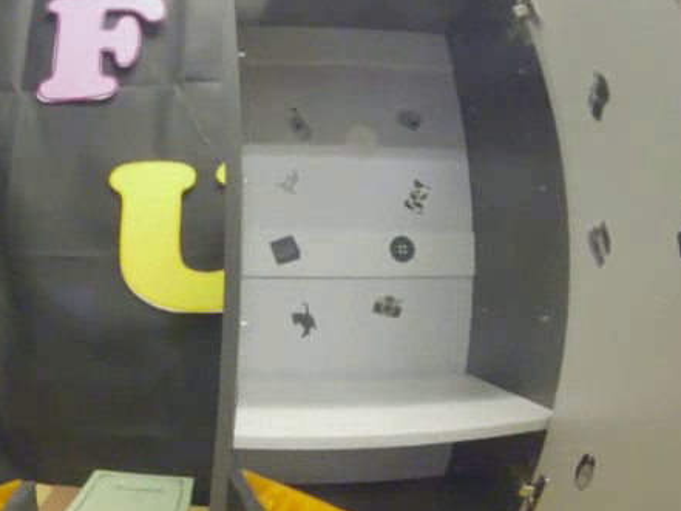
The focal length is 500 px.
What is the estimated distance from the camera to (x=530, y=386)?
1.988 ft

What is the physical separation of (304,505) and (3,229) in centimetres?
100.8

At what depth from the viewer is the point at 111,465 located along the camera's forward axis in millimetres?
885

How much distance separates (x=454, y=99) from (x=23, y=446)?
1.184 m

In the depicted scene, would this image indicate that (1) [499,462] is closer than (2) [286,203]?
Yes

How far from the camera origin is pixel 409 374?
798mm

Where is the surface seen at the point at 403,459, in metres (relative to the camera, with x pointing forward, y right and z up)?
(0.795, 0.140, -0.386)

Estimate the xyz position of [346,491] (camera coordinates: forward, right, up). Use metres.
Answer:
(0.745, 0.048, -0.434)

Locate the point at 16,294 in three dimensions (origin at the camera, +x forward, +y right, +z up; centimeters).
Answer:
(84.4, -65.0, -9.9)

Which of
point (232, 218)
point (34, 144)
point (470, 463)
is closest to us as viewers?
point (232, 218)

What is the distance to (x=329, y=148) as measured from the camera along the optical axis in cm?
79.8

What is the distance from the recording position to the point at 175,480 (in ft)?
2.508

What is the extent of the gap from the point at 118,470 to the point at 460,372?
2.368 feet

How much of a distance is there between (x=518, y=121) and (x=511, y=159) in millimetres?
63

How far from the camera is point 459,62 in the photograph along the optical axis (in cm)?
80.7

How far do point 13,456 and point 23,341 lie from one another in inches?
12.96

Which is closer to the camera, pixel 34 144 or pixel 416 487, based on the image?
pixel 416 487

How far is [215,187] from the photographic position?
37.93 inches

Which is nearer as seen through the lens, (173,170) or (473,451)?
(473,451)

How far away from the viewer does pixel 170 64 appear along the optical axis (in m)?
0.985

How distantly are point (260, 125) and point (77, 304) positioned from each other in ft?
1.768

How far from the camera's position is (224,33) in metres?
0.466

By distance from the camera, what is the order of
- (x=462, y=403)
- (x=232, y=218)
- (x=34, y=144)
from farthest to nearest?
1. (x=34, y=144)
2. (x=462, y=403)
3. (x=232, y=218)
